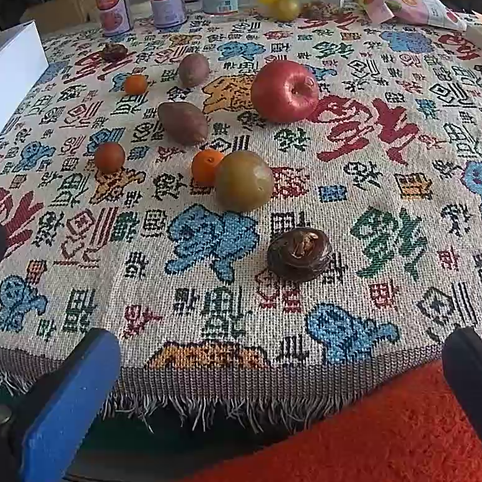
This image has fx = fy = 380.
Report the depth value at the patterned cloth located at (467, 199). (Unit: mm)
Approximately 316 mm
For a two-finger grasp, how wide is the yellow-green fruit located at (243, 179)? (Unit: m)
Approximately 0.05 m
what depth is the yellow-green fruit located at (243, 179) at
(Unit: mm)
Approximately 297 mm
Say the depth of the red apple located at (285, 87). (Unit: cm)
Approximately 36 cm
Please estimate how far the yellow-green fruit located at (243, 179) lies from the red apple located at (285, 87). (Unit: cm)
Approximately 12 cm
